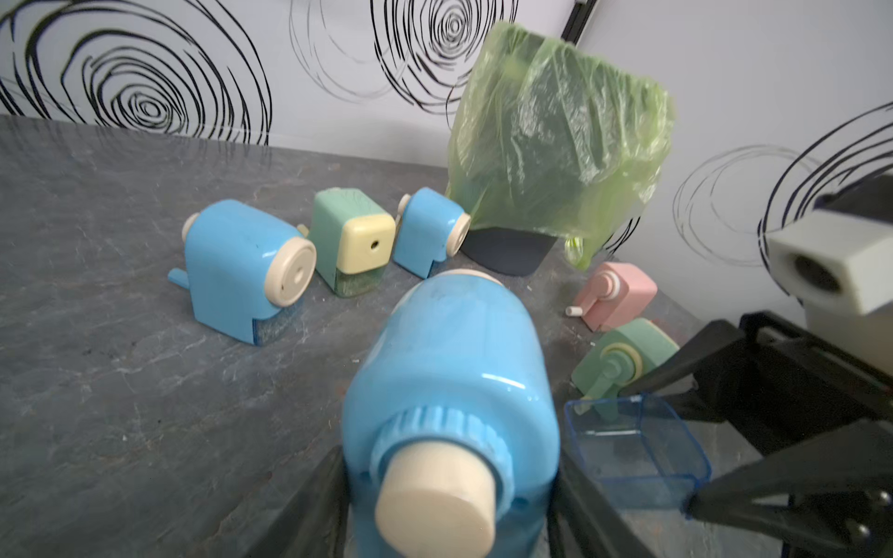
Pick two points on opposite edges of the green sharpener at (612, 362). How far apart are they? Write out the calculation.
True size: about 9.4 cm
Edges: (577, 388), (660, 329)
Apparent size = sqrt((660 - 577)^2 + (388 - 329)^2) = 102 px
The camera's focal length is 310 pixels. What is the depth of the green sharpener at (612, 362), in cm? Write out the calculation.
Distance = focal length * true size / apparent size = 310 * 9.4 / 102 = 28.6 cm
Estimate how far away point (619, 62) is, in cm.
67.6
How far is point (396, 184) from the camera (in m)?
0.56
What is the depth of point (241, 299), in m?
0.21
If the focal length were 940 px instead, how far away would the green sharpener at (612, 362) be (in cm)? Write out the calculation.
Distance = focal length * true size / apparent size = 940 * 9.4 / 102 = 86.6 cm
